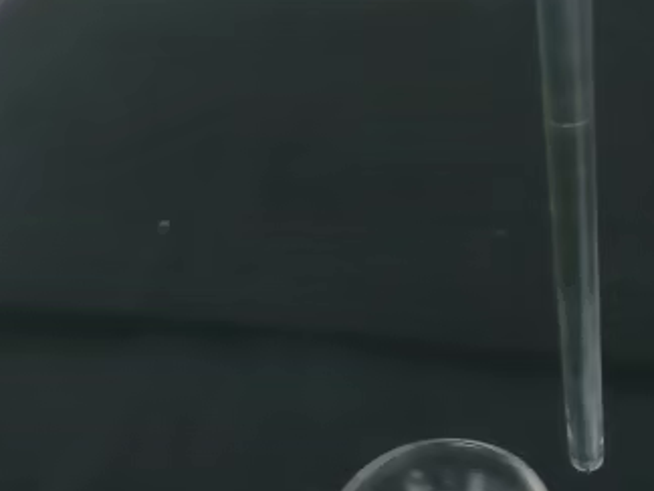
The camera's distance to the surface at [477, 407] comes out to 519 mm.
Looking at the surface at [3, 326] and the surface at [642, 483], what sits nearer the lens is the surface at [642, 483].
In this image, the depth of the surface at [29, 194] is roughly 695 mm.
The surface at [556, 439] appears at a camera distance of 499 mm.
